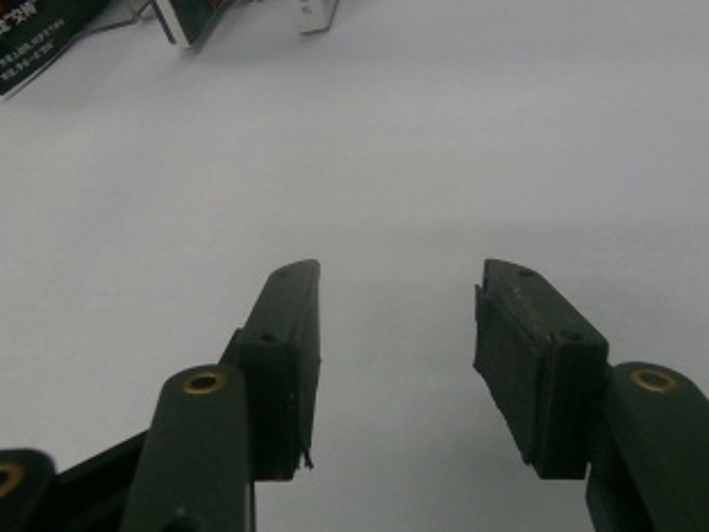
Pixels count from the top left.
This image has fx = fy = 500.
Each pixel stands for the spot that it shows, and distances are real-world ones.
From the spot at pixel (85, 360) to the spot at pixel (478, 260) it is 14 cm.
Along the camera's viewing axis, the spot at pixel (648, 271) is 14 cm out.
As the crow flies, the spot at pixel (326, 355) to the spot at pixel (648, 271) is 10 cm.
